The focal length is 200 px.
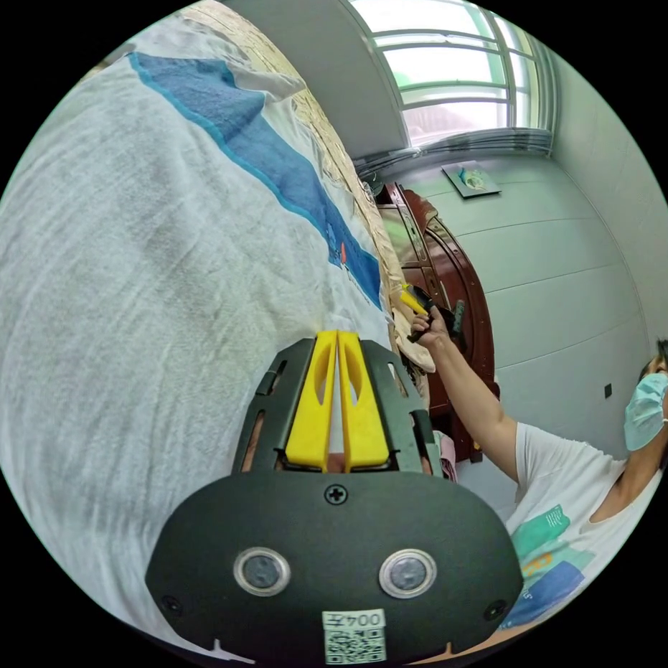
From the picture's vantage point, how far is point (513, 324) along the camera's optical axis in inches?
57.08

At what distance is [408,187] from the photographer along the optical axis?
2.274 metres

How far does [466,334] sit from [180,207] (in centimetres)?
189.8

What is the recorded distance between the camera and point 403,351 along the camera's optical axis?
0.964 metres

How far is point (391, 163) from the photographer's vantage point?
84.22 inches

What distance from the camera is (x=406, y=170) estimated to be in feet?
7.315

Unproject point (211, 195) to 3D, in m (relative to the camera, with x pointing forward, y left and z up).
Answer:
(0.117, 0.094, 0.106)

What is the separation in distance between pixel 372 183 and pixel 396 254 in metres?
1.459

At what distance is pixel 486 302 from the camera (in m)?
1.540

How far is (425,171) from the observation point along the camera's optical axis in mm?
2203

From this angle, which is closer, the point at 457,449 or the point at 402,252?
the point at 457,449

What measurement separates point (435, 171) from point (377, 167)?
2.883 ft

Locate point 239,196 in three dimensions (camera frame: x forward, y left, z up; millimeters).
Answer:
(145, 84, 122)

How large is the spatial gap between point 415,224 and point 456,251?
20.60 inches

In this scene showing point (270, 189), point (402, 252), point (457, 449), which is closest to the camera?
point (270, 189)

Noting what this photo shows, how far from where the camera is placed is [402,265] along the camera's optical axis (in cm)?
169.6

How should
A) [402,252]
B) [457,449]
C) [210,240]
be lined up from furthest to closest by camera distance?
[402,252], [457,449], [210,240]

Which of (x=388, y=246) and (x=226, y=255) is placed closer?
(x=226, y=255)

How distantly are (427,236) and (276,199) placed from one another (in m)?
2.203

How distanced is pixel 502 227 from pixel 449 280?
44.00 inches

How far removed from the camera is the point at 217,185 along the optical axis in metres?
0.121

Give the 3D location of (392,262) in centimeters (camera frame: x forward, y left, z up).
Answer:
(157.1, -48.3, 59.2)
